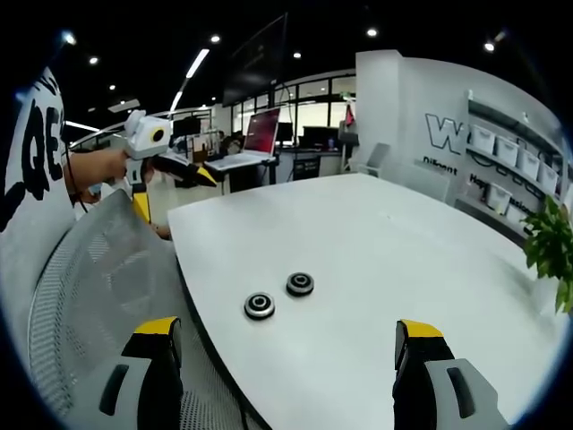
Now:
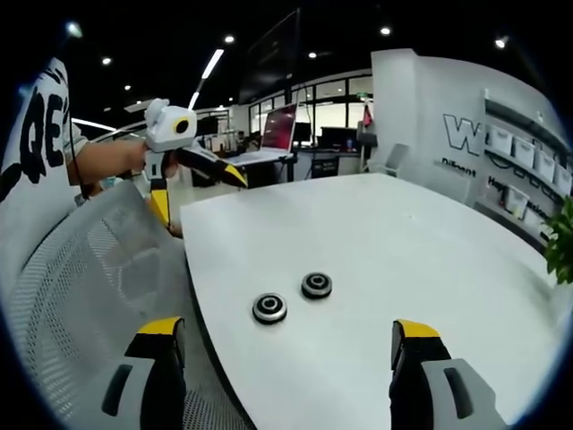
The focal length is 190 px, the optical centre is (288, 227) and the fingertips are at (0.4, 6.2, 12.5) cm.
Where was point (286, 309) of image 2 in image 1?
[274, 306]
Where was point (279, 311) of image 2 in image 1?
[268, 308]
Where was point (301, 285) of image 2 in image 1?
[286, 284]
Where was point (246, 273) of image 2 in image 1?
[235, 275]
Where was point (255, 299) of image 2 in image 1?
[246, 298]
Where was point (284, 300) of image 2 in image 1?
[272, 298]
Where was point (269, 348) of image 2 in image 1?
[261, 343]
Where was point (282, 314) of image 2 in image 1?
[270, 311]
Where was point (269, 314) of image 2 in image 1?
[259, 311]
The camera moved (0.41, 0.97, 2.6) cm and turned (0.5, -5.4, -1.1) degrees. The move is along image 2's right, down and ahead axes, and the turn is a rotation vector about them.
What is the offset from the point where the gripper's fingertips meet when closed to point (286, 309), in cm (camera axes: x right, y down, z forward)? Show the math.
Same point in image 1: (274, 306)
Lens distortion: small
Corrected for the turn = (274, 306) rotated by (-0.5, 5.4, 1.1) degrees = (290, 308)
Shift in x = 290 - 286 = 4 px, too small to triangulate
Depth by eye ≈ 21.9 cm
Right of the camera ≈ -0.2 cm
Down from the camera ≈ 10.2 cm
Offset = (right, down, depth) - fingertips = (-0.2, 10.2, 21.9) - (0.4, 6.2, 12.5) = (-0.6, 4.0, 9.4) cm
Between the fingers? no
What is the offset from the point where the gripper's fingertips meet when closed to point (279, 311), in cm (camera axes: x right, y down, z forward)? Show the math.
Same point in image 1: (268, 308)
Lens distortion: small
Corrected for the turn = (268, 308) rotated by (-0.5, 5.4, 1.1) degrees = (284, 309)
Shift in x = 284 - 279 = 5 px, too small to triangulate
Depth by eye ≈ 21.0 cm
Right of the camera ≈ -1.1 cm
Down from the camera ≈ 10.0 cm
Offset = (right, down, depth) - fingertips = (-1.1, 10.0, 21.0) - (0.4, 6.2, 12.5) = (-1.5, 3.8, 8.5) cm
Between the fingers? no
